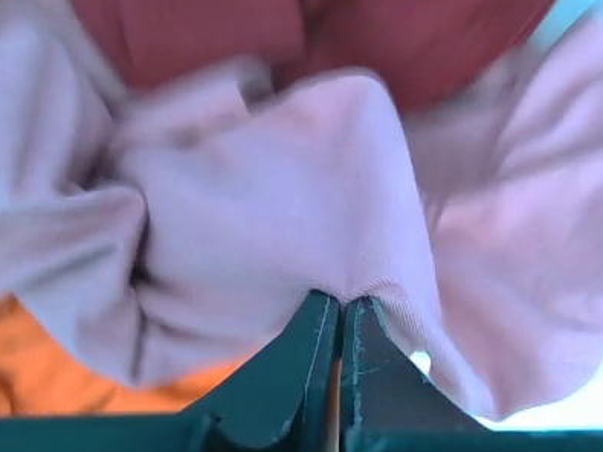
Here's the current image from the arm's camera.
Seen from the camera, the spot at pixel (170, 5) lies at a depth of 0.271 m.
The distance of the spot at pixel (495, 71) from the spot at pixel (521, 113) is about 0.028 m.
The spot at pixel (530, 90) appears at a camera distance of 0.247 m.
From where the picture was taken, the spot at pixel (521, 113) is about 0.248 m away.
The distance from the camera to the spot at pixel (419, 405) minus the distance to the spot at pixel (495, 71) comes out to -0.187 m.
